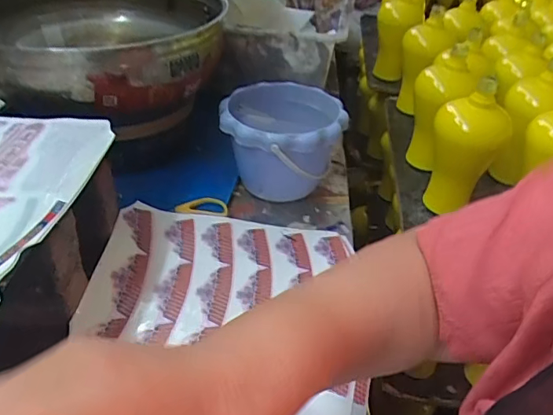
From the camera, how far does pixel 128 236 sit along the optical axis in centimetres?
53.1

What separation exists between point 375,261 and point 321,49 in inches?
20.63

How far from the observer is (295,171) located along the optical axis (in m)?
0.578

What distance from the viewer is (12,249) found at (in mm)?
350

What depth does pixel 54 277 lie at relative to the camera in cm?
41.1

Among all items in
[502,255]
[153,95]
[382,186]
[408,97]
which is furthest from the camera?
[382,186]

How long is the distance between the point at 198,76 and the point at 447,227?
38.0 cm

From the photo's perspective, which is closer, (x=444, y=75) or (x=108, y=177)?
(x=108, y=177)

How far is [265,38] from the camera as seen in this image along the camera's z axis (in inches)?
31.07

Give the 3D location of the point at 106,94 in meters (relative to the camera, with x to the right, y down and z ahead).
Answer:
(-0.184, -0.122, 0.521)

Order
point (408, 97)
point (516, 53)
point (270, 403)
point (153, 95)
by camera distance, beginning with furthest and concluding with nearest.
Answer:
point (408, 97) > point (516, 53) > point (153, 95) > point (270, 403)

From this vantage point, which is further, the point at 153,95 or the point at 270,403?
the point at 153,95

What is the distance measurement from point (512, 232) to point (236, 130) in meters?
0.362

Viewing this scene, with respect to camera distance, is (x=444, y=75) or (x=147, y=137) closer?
(x=147, y=137)

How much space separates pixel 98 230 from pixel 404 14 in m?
1.080

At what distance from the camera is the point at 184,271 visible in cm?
53.1

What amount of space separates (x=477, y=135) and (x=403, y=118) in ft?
1.210

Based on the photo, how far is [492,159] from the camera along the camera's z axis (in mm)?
684

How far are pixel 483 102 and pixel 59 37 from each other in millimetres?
702

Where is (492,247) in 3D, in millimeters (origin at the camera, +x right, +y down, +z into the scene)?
(128, 24, 285)

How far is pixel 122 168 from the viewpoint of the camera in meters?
0.638

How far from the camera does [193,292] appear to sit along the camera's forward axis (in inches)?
19.77

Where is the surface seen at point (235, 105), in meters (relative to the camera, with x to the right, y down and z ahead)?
(-0.056, -0.137, 0.651)
